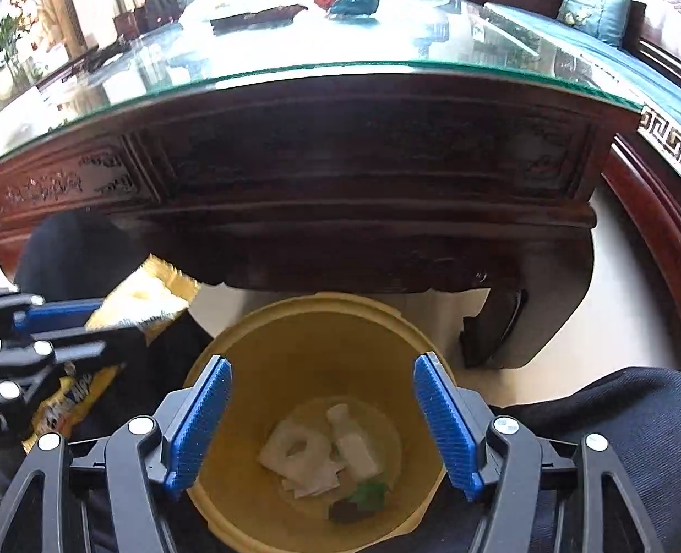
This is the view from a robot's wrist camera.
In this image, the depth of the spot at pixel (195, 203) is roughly 329 mm.
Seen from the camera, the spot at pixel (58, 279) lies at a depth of 180 mm.
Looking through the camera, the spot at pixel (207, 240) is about 357 mm away.
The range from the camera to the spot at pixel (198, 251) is 368 mm.
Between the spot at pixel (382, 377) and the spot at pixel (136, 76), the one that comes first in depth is the spot at pixel (136, 76).
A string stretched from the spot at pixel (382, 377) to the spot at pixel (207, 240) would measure 287 mm.
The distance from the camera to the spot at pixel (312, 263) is 366 mm.
